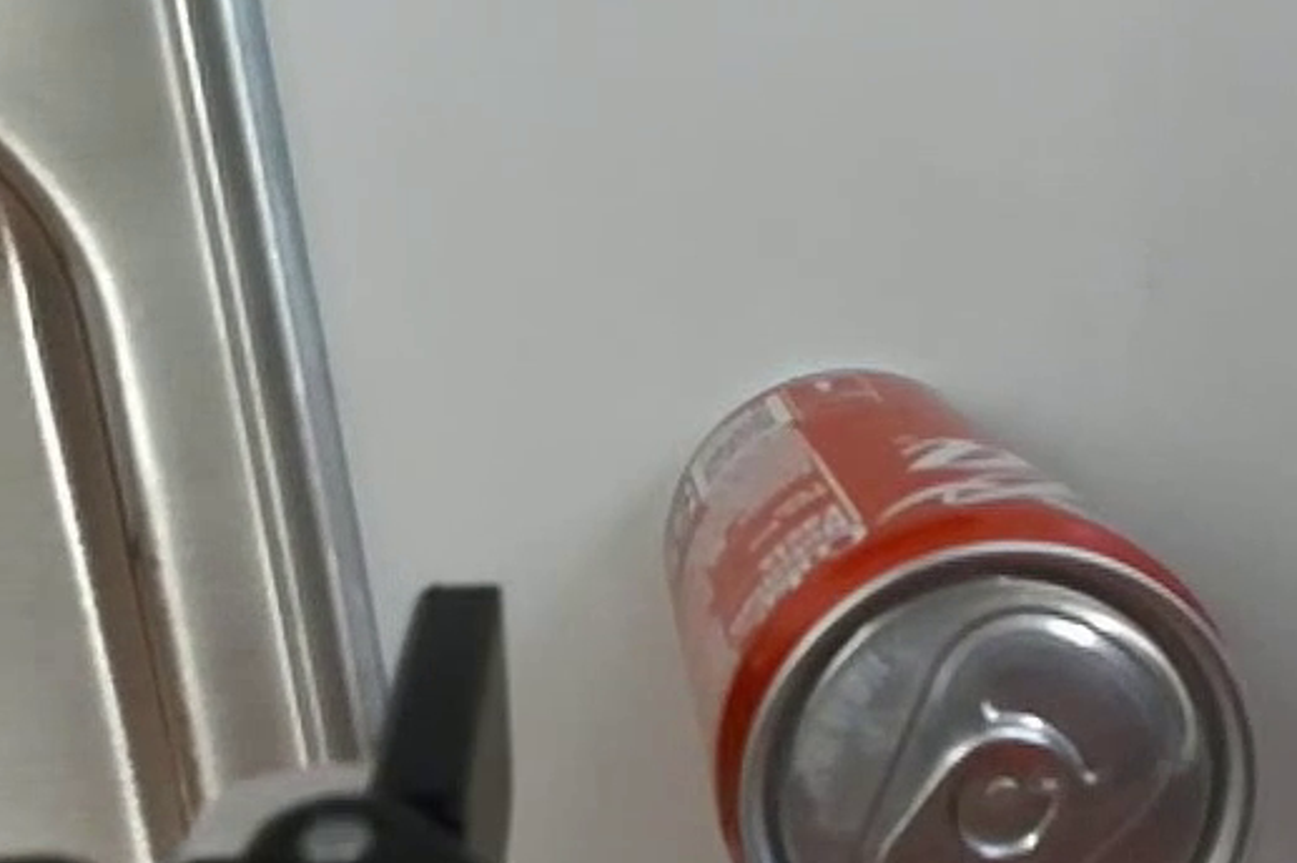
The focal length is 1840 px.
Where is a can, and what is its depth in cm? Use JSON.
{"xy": [954, 663], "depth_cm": 19.2}
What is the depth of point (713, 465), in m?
0.273
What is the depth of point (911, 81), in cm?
27.8
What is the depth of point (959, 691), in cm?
19.2
